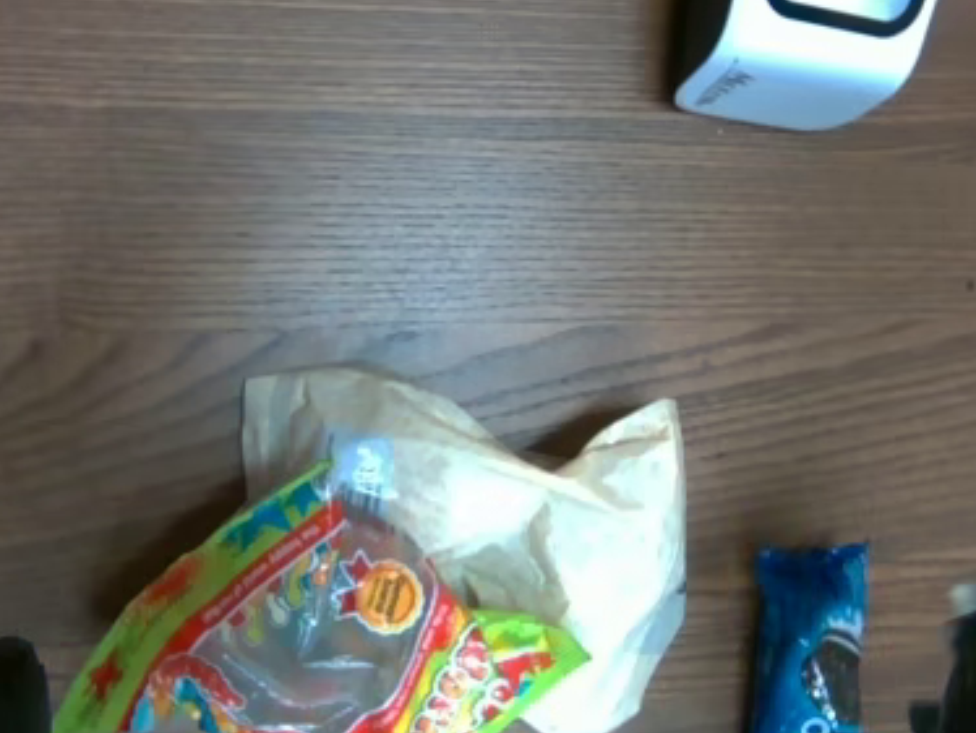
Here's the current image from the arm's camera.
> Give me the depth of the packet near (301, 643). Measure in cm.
The packet near (301, 643) sits about 29.2cm away.
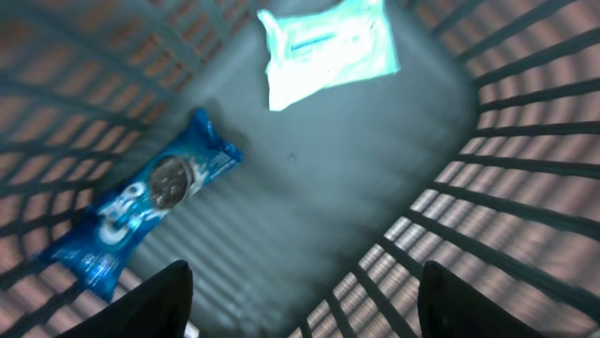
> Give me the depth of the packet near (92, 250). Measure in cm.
The packet near (92, 250) sits about 24.2cm away.
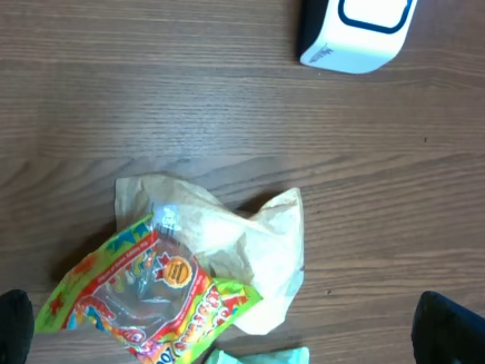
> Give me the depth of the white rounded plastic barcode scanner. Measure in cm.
The white rounded plastic barcode scanner sits about 32.8cm away.
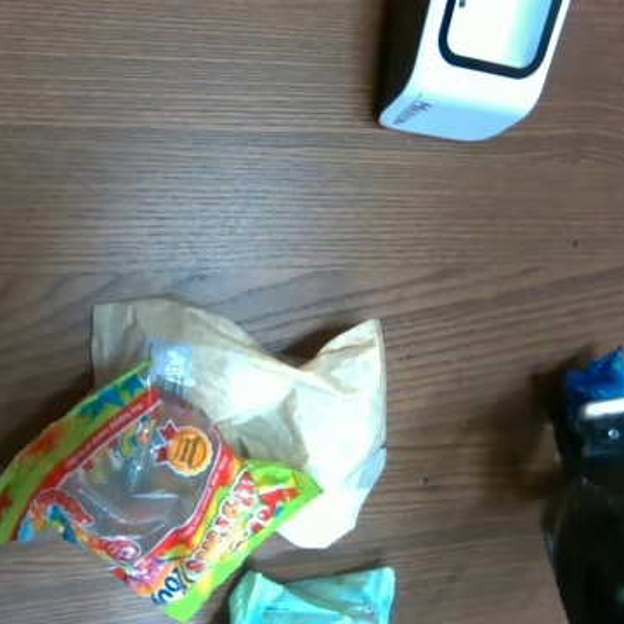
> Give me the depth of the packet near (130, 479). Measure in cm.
The packet near (130, 479) sits about 29.1cm away.
